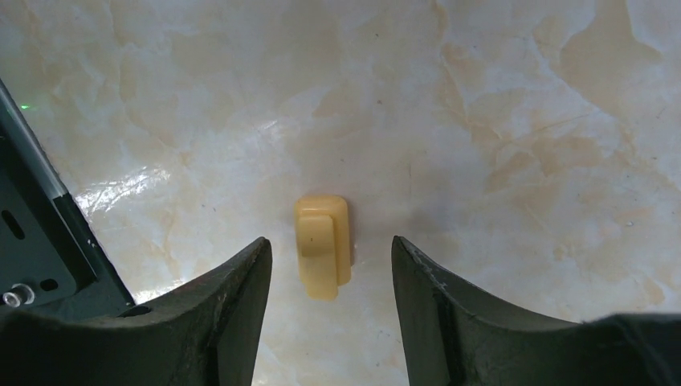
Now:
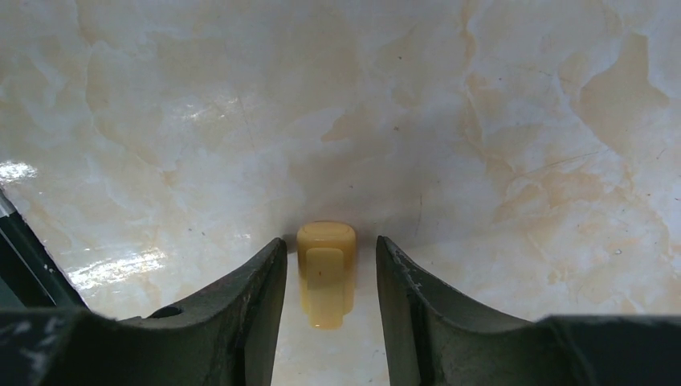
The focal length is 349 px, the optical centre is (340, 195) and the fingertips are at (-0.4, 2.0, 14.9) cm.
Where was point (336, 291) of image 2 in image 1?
[328, 258]
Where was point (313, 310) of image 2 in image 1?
[308, 278]
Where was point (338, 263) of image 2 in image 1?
[329, 229]
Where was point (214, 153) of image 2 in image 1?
[220, 134]
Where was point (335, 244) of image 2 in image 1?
[325, 212]
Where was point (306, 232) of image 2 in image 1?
[300, 202]
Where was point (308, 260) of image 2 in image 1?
[300, 227]
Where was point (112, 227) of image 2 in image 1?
[140, 205]
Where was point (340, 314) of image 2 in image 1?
[335, 284]
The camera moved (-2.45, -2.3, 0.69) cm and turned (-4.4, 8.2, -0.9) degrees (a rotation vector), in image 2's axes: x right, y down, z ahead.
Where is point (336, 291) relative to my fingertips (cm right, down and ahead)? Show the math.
Same point in image 1: (328, 258)
Lens distortion: small
Corrected for the turn = (328, 258) rotated by (4.4, -8.2, 0.9) degrees = (277, 231)
Disparity in y = 231 − 291 = -60 px
Pixels from centre = 231 − 195 = 36 px
Depth = (focal length × move down − pixels from centre × move ahead) ÷ disparity = (349 × (-2.3) − 36 × 0.69) ÷ (-60) = (-802.7 − 24.84) ÷ (-60) = -827.54 ÷ (-60) = 13.8 cm
Right of the camera = (x − centre x) × depth ÷ focal length = (336 − 340) × 13.8 ÷ 349 = -0.2 cm
Down from the camera = (y − centre y) × depth ÷ focal length = (291 − 195) × 13.8 ÷ 349 = 3.8 cm
From the fingertips = (right, down, depth) − fingertips = (-0.2, 3.8, 13.8) − (-0.4, 2.0, 14.9) = (0.2, 1.8, -1.1) cm
Would closing now pinch that exact spot? yes
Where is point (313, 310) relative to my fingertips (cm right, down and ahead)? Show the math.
Same point in image 1: (308, 278)
Lens distortion: small
Corrected for the turn = (308, 278) rotated by (4.4, -8.2, 0.9) degrees = (256, 251)
Disparity in y = 251 − 310 = -59 px
Pixels from centre = 251 − 195 = 56 px
Depth = (focal length × move down − pixels from centre × move ahead) ÷ disparity = (349 × (-2.3) − 56 × 0.69) ÷ (-59) = (-802.7 − 38.64) ÷ (-59) = -841.34 ÷ (-59) = 14.3 cm
Right of the camera = (x − centre x) × depth ÷ focal length = (313 − 340) × 14.3 ÷ 349 = -1.1 cm
Down from the camera = (y − centre y) × depth ÷ focal length = (310 − 195) × 14.3 ÷ 349 = 4.7 cm
From the fingertips = (right, down, depth) − fingertips = (-1.1, 4.7, 14.3) − (-0.4, 2.0, 14.9) = (-0.7, 2.7, -0.6) cm
Would closing now pinch that exact spot? maybe
